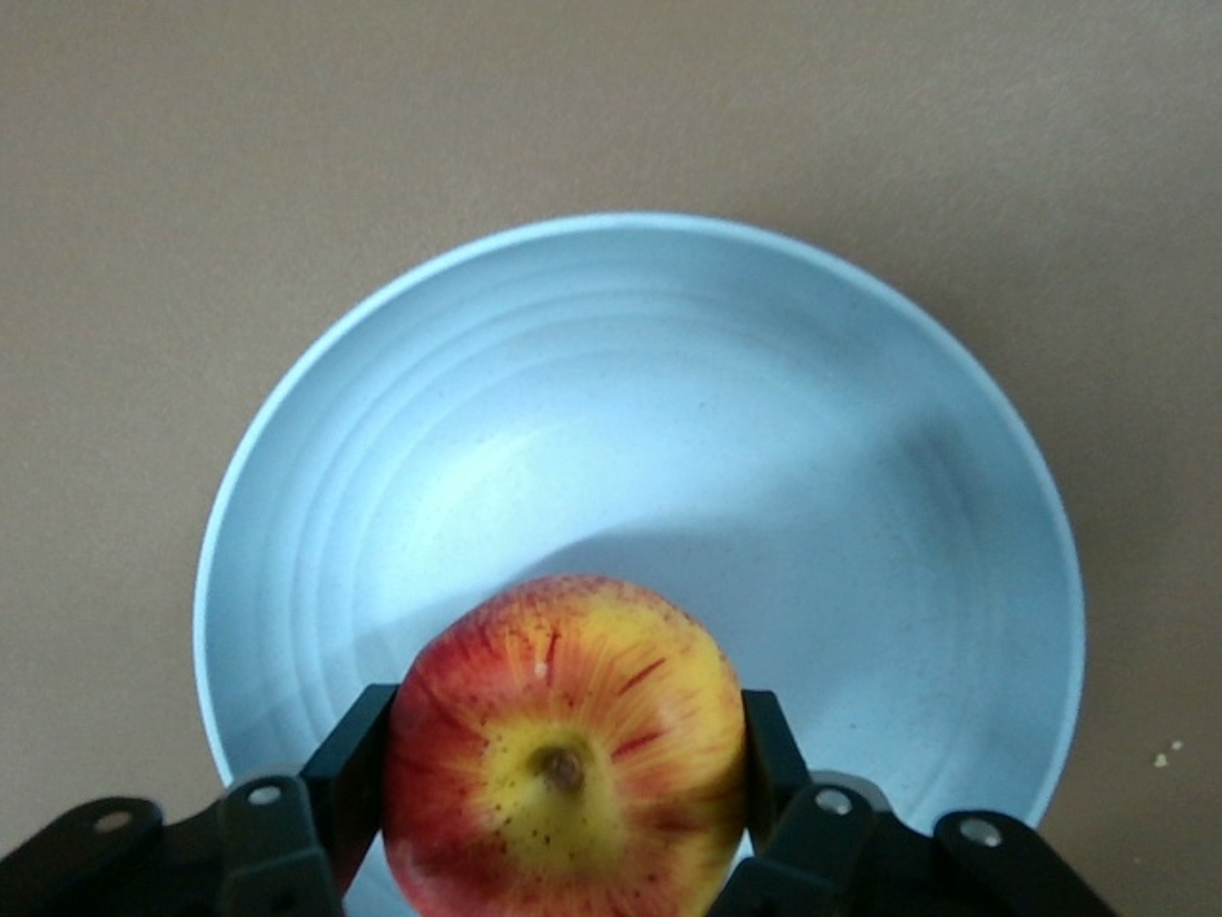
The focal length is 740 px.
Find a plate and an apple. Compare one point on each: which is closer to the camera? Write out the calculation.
Plate: at (694, 409), depth ≈ 17.9 cm
Apple: at (566, 746), depth ≈ 12.5 cm
Depths: 12.5 < 17.9
Answer: apple
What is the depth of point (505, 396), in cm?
17.9
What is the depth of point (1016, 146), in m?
0.171
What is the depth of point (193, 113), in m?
0.176
